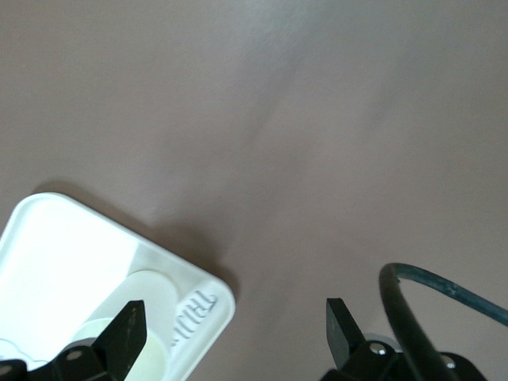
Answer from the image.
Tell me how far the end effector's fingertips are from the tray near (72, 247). 0.206 meters
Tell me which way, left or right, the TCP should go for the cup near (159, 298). left
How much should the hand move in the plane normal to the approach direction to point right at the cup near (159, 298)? 0.076 meters to the left / 0.051 meters down
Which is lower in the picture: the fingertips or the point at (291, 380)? the point at (291, 380)
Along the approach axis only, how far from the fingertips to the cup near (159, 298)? 0.112 meters
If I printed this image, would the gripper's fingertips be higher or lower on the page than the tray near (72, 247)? lower
